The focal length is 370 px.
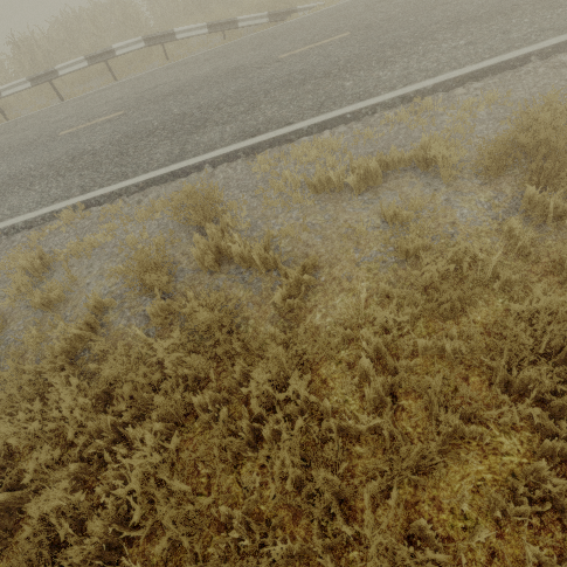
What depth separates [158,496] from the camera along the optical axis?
283cm

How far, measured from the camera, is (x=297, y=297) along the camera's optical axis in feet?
14.1

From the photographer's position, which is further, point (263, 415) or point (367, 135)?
point (367, 135)

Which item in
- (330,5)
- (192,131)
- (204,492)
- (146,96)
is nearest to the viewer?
(204,492)

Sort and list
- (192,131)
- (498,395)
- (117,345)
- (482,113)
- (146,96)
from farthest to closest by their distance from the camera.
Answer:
(146,96)
(192,131)
(482,113)
(117,345)
(498,395)

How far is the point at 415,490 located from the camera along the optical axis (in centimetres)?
282

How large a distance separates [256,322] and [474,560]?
2666mm

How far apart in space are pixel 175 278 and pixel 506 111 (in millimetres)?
5382

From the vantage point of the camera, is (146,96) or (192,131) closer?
(192,131)

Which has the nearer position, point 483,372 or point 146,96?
point 483,372

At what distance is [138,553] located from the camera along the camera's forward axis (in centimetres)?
306

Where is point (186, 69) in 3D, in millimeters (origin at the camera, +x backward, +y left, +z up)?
(-10705, 2747, 6074)

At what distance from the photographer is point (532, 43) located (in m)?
6.37

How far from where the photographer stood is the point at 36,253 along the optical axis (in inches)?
231

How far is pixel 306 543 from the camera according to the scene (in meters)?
2.79

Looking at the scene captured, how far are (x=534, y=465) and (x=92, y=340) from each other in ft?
15.2

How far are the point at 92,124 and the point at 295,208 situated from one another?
23.1 feet

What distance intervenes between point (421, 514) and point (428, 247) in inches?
105

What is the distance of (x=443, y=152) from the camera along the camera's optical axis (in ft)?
14.6

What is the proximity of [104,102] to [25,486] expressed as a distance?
1016cm

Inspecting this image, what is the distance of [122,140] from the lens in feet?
26.9

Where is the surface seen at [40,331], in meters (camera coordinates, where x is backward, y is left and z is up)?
(-5.01, 3.22, -0.64)
